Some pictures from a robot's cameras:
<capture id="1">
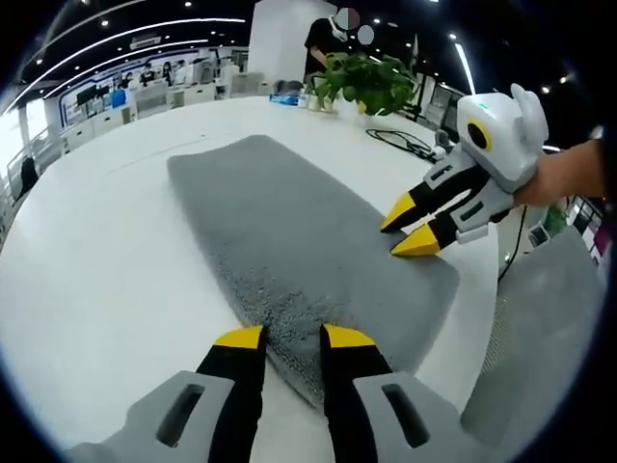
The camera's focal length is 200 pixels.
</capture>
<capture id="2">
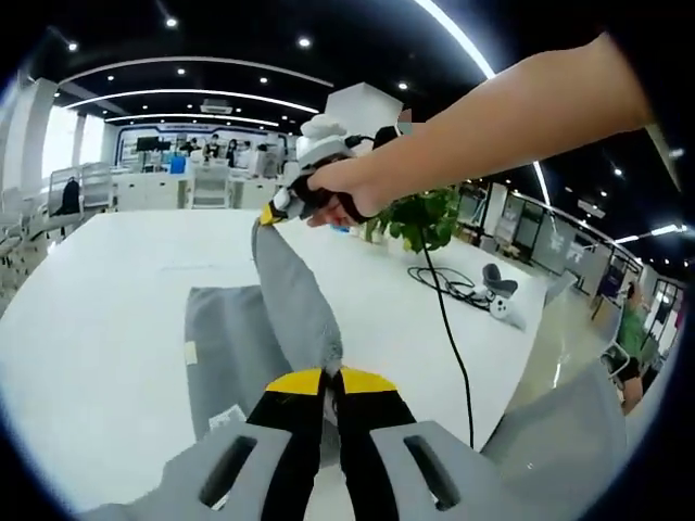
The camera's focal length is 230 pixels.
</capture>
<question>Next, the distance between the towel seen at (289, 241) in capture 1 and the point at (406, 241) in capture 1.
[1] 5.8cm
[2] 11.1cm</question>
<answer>[2] 11.1cm</answer>
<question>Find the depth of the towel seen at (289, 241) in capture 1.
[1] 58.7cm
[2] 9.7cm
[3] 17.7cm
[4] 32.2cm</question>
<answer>[3] 17.7cm</answer>
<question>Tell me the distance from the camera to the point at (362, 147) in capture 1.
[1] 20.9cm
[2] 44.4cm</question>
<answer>[2] 44.4cm</answer>
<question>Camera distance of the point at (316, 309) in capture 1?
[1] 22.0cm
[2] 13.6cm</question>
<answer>[2] 13.6cm</answer>
